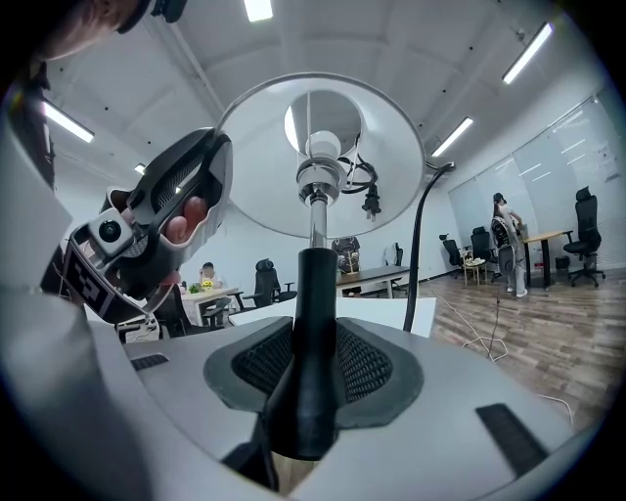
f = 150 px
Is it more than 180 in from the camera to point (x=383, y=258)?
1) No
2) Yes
1
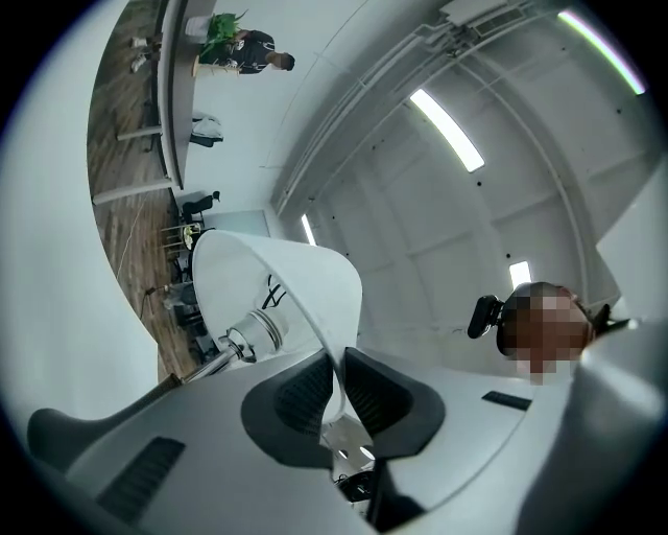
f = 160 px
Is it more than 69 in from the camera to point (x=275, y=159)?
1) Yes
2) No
1
